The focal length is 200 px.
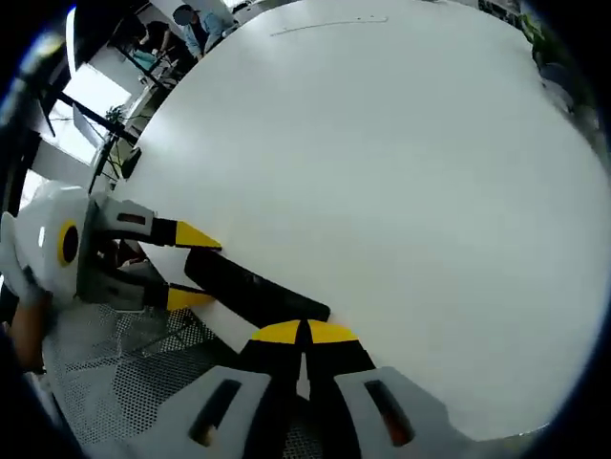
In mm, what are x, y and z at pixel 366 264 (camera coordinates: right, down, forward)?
(43, 25, 137)

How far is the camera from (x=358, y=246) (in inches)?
5.60

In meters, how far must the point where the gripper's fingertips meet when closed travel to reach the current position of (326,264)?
0.036

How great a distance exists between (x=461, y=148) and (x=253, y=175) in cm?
20.4

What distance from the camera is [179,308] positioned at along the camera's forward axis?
0.142 meters

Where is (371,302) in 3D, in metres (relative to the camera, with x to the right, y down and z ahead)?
(0.047, 0.051, 0.128)

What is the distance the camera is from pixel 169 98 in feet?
1.655

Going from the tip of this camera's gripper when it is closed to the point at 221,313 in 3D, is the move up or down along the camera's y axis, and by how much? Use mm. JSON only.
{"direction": "down", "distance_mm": 24}

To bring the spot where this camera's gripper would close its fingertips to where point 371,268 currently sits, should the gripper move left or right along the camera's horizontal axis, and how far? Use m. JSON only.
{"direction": "right", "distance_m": 0.036}

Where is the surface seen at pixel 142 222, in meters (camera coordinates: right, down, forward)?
(-0.133, -0.006, 0.126)

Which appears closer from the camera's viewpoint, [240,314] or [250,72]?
[240,314]

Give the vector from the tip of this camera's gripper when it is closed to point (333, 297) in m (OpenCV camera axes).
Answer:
(0.010, -0.006, 0.011)

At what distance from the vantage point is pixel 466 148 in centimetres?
12.4

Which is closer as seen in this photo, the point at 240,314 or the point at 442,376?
the point at 442,376

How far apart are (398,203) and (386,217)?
0.59 inches

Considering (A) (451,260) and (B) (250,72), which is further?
(B) (250,72)

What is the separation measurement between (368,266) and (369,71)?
0.756ft

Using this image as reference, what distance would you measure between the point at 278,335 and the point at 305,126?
0.621 ft

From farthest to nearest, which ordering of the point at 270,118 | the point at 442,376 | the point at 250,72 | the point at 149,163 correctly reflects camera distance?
the point at 149,163, the point at 250,72, the point at 270,118, the point at 442,376

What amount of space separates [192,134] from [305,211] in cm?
28.2

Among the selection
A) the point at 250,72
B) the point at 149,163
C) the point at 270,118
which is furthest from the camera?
the point at 149,163

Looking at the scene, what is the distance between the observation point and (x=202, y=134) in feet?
0.891

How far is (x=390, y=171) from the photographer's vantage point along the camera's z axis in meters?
0.146

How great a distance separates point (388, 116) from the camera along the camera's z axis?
0.159m

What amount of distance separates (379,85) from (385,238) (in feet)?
0.570

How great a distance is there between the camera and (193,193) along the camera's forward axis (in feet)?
0.764

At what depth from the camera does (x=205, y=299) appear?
0.554 ft
